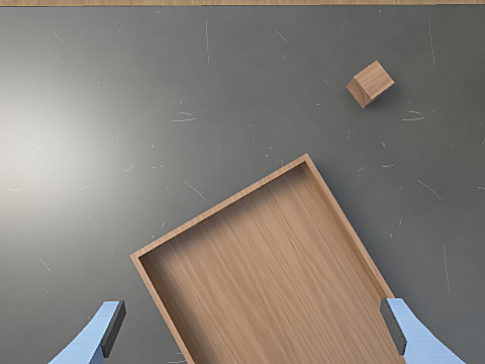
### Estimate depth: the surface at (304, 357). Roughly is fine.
11 inches

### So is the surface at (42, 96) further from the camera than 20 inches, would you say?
Nope

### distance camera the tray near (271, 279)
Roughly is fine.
11 inches

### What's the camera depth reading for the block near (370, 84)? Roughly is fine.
11 inches

